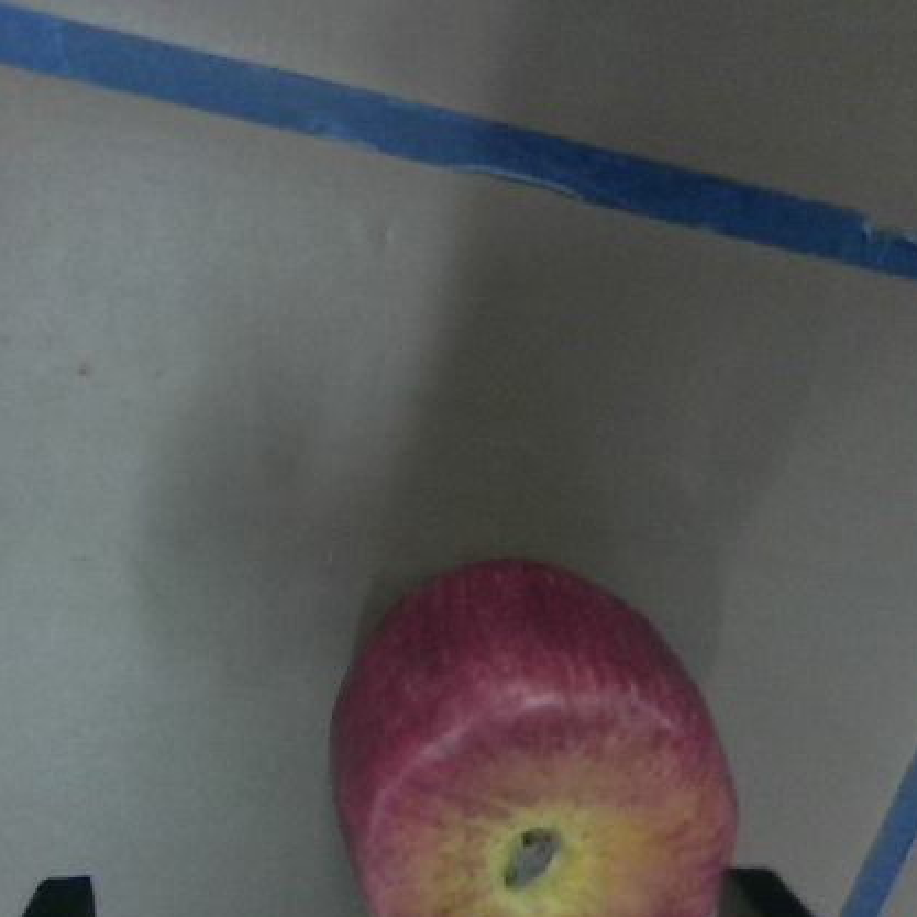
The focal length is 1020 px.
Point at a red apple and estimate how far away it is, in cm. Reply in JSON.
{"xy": [537, 799], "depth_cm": 16.7}
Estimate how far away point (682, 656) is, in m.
0.228
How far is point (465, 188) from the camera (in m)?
0.192
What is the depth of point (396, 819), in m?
0.170
